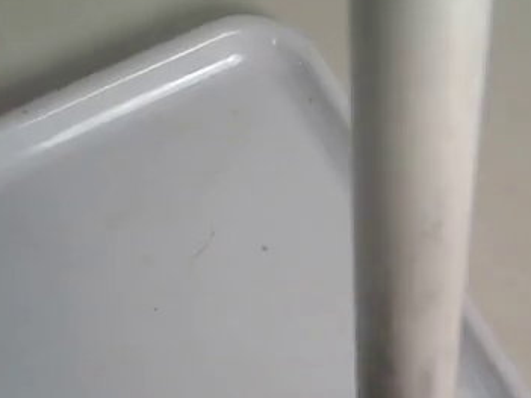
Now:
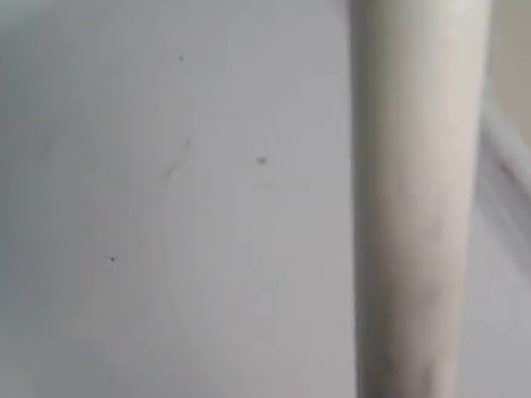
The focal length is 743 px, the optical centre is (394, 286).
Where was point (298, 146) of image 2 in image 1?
[287, 244]
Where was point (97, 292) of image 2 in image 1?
[139, 340]
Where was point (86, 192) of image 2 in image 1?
[136, 269]
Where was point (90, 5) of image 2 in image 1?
[146, 140]
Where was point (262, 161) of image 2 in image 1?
[261, 253]
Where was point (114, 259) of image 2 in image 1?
[153, 316]
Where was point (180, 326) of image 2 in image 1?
[198, 366]
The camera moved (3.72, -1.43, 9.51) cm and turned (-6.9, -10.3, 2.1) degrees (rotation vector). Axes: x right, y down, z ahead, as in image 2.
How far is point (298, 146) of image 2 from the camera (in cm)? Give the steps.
Match in image 1: (287, 244)
Lens distortion: small
With the camera's turn undone = (287, 244) rotated by (6.9, 10.3, -2.1) degrees = (418, 155)
Disparity in x = 418 - 298 = 120 px
Pixels from centre = 418 - 394 = 24 px
Depth = (focal length * move right - pixels from centre * move ahead) / disparity = (743 * 3.72 - 24 * 9.51) / 120 = (2763.96 - 228.24) / 120 = 2535.72 / 120 = 21.1 cm
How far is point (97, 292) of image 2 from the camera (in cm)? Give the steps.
Match in image 1: (139, 340)
Lens distortion: small
With the camera's turn undone = (139, 340) rotated by (6.9, 10.3, -2.1) degrees = (282, 256)
Disparity in x = 282 - 97 = 185 px
Pixels from centre = 282 - 394 = -112 px
Depth = (focal length * move right - pixels from centre * move ahead) / disparity = (743 * 3.72 - (-112) * 9.51) / 185 = (2763.96 - (-1065.12)) / 185 = 3829.08 / 185 = 20.7 cm
